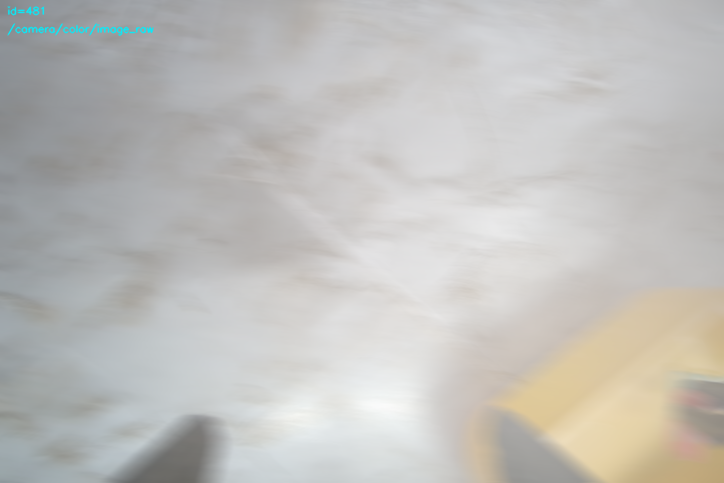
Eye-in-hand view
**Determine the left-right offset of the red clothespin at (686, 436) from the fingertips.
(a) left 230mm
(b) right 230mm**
b

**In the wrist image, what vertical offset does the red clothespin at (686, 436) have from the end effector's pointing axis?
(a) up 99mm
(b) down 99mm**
b

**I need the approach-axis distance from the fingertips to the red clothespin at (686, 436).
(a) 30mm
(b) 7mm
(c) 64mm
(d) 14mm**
c

